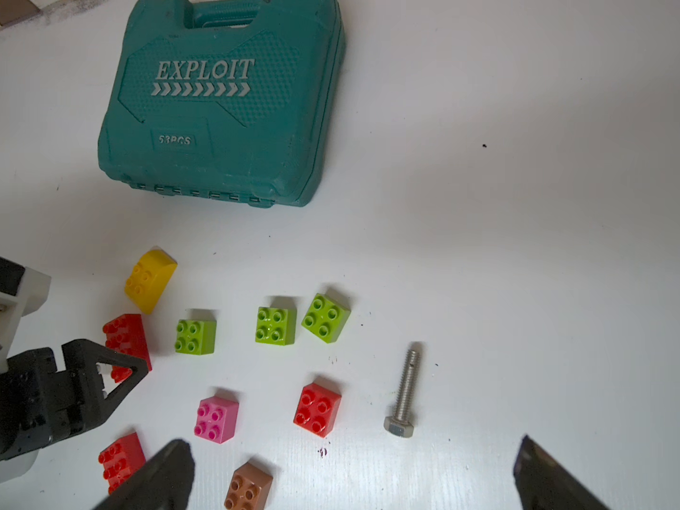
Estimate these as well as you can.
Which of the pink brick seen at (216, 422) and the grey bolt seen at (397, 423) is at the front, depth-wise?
grey bolt
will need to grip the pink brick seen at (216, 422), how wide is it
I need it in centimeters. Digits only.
3.7
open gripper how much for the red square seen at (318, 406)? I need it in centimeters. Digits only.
3.5
